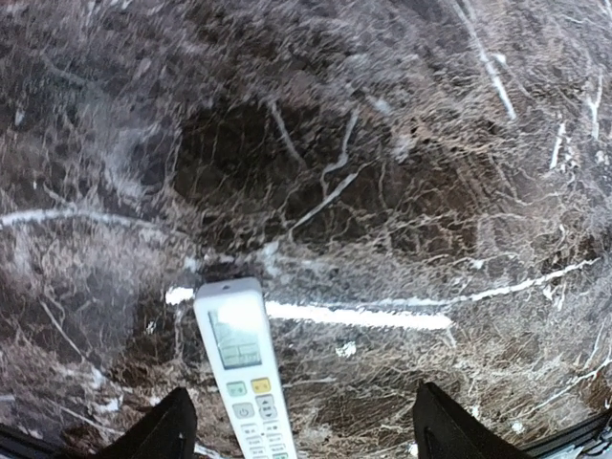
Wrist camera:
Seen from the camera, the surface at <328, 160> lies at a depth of 16.8 cm.
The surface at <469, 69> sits 16.6 cm from the camera.
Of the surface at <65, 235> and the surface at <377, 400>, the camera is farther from the surface at <377, 400>.
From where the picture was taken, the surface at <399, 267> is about 18.8 cm away.
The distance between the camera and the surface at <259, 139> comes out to 16.0 cm.
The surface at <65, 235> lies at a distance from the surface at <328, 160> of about 15.4 cm.
